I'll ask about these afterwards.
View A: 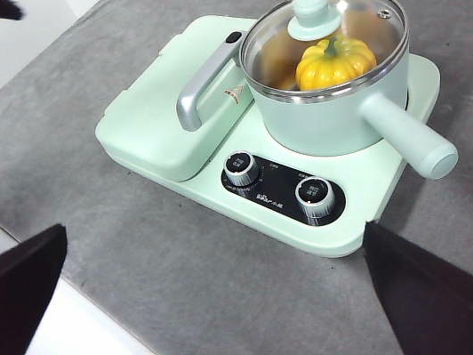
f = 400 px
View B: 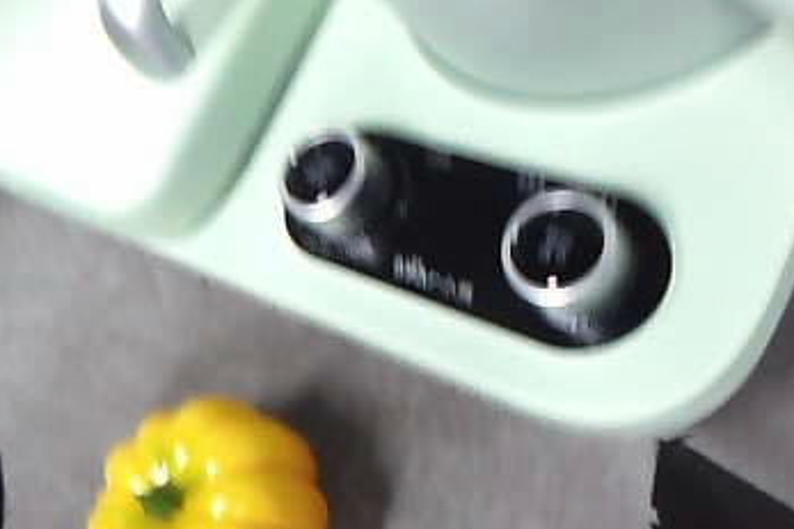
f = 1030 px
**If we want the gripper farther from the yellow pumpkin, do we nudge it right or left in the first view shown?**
left

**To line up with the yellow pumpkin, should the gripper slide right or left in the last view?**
left

